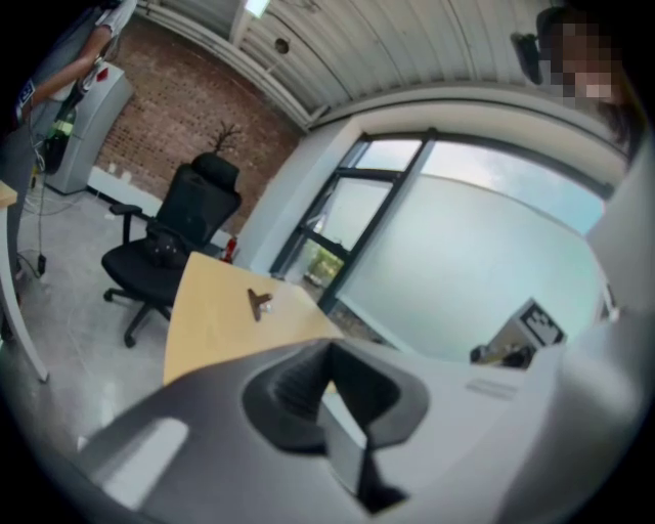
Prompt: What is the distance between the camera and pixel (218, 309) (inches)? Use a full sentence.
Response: The camera sees pixel (218, 309) at a depth of 14.4 in.

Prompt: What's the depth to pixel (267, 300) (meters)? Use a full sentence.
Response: Measured from the camera, pixel (267, 300) is 0.511 m away.

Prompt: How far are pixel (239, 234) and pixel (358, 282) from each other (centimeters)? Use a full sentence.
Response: A string stretched from pixel (239, 234) to pixel (358, 282) would measure 218.1 cm.

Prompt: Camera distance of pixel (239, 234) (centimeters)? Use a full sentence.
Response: The range from the camera to pixel (239, 234) is 236.3 cm.

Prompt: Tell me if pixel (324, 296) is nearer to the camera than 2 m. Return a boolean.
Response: true

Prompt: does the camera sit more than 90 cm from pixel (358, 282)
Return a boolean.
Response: true

